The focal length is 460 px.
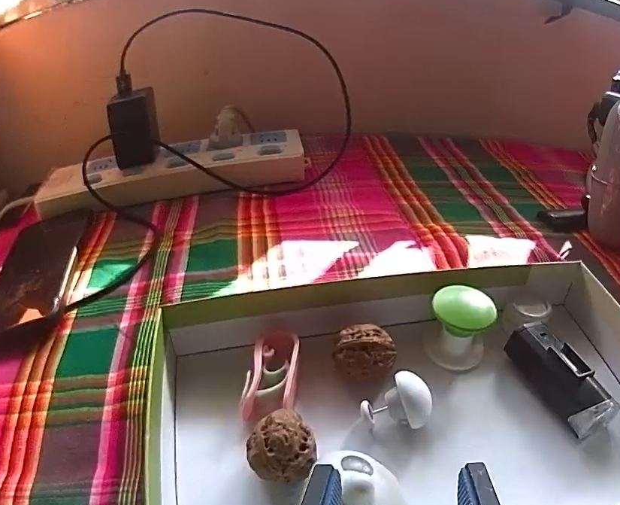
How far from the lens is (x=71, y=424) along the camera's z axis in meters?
0.206

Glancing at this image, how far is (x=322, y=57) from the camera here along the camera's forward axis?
1.568 ft

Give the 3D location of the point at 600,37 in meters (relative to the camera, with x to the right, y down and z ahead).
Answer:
(0.334, -0.294, 0.455)

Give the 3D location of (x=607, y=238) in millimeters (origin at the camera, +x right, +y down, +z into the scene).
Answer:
(238, -22, 323)

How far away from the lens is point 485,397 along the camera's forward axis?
0.681 ft

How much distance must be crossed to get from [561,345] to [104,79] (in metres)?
0.502

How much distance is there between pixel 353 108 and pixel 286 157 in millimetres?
151

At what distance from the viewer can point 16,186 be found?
49.6 cm

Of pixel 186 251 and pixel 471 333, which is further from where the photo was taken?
pixel 186 251

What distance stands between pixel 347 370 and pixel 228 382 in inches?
2.40

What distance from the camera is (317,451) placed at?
187 millimetres

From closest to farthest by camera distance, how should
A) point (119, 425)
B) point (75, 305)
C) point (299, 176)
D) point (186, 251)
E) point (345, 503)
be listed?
point (345, 503) < point (119, 425) < point (75, 305) < point (186, 251) < point (299, 176)

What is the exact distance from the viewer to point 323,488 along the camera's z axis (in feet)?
0.319

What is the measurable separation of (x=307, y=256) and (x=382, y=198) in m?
0.110

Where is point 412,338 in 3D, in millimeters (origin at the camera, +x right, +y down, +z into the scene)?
(55, 46, 242)

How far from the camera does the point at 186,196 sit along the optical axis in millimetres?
403

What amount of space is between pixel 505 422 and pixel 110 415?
0.198 metres

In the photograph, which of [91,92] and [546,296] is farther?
[91,92]

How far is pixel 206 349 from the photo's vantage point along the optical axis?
23.7 centimetres

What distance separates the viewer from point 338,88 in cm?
49.8

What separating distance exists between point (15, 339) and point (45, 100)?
0.326m

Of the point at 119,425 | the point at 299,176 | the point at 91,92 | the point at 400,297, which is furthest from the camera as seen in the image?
the point at 91,92

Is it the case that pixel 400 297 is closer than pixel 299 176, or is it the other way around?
pixel 400 297
